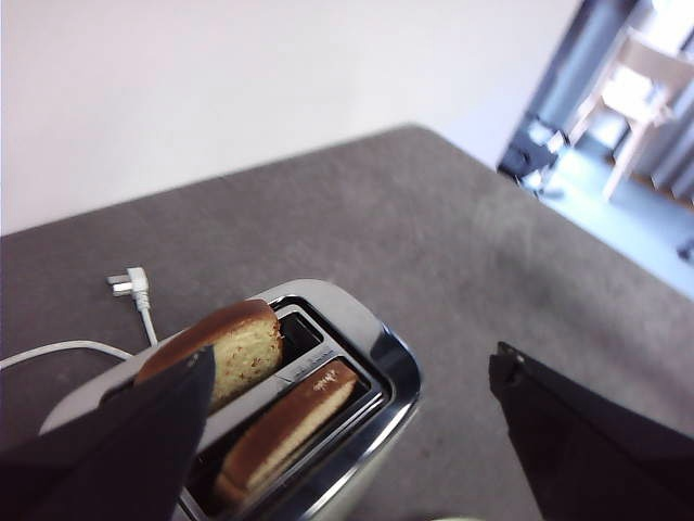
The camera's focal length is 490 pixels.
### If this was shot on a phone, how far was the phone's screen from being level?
Approx. 50°.

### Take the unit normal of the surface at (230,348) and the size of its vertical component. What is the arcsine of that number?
Approx. 10°.

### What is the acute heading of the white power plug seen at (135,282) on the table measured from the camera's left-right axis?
Approx. 53°.

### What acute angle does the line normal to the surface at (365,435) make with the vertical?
Approx. 0°.

